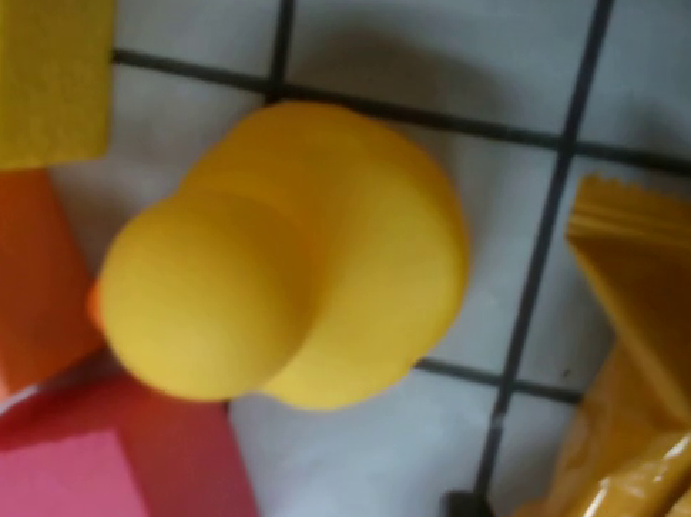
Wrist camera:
The spot at pixel (328, 255) and the spot at pixel (237, 506): distance (cm)? A rough figure will do.
6 centimetres
Give the depth of the spot at pixel (506, 403) relative to the camera. In cm, please. A rough figure will do.
15 centimetres
Answer this for the image: the spot at pixel (175, 117) closer to the camera than the spot at pixel (99, 433)?
no
Tell me how far into the scene the spot at pixel (237, 506) sits, measured from the camera. In cm, please. A rough figure will do.
16 centimetres
camera to the spot at pixel (594, 140) distance pls
In cm, please. A rough figure will do.
14 centimetres
How long would a straight line from the spot at pixel (99, 433) to the spot at pixel (175, 117) be (cm)? A rough figure will do.
6 centimetres
Work out how far the spot at pixel (594, 140) is from the spot at pixel (153, 218). In cm, please. A rough figure will do.
7 centimetres
What is the depth value of the spot at pixel (153, 218) (cm)? A rough figure will do.
12 centimetres
